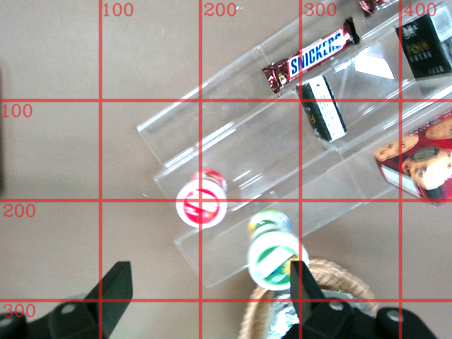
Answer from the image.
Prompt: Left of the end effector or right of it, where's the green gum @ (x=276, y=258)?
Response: Right.

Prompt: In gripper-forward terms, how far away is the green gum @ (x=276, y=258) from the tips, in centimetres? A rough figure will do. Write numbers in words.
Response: Ten centimetres.

